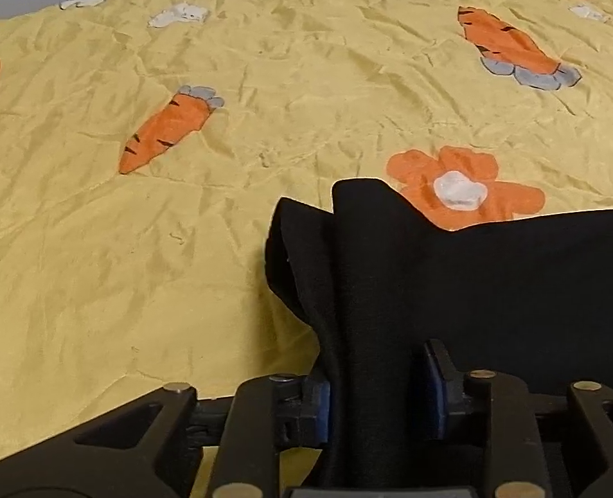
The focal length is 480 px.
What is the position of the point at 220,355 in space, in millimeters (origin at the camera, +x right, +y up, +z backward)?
(-37, -45, -198)

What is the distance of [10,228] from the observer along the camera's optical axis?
246 mm

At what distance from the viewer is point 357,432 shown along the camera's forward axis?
12.8 cm

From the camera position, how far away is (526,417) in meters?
0.078

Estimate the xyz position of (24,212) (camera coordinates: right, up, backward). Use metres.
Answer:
(-0.173, 0.021, -0.256)

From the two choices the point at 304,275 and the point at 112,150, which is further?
the point at 112,150

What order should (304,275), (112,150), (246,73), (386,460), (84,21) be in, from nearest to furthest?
(386,460), (304,275), (112,150), (246,73), (84,21)

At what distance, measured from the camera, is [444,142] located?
0.302m

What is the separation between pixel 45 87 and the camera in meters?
0.362

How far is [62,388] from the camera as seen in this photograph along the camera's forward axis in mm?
185

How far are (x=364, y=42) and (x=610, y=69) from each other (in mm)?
267

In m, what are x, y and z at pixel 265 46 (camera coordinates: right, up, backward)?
(-0.040, 0.178, -0.401)

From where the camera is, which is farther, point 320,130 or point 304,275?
point 320,130

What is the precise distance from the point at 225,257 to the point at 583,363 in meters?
0.171

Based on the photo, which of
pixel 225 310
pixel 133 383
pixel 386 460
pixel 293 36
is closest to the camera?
pixel 386 460

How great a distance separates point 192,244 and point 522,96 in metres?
0.284

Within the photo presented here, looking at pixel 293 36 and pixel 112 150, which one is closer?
pixel 112 150

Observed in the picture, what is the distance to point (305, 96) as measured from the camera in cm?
34.0

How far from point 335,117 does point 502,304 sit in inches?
7.28

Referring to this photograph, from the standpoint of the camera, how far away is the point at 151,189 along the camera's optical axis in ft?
0.889

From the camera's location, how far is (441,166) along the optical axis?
285 millimetres

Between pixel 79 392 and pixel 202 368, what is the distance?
0.057 metres

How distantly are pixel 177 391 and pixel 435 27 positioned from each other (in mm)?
461
